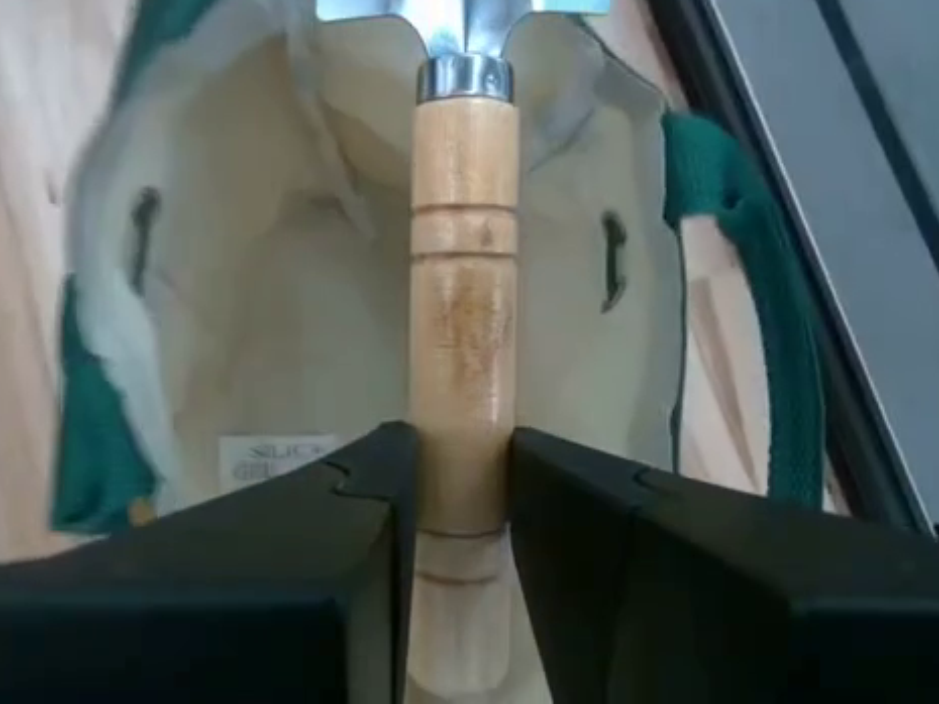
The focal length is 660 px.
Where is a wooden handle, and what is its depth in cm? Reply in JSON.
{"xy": [465, 128], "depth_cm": 9.9}
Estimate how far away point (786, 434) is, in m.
0.162
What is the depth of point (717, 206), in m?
0.143
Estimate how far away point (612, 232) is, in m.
0.168
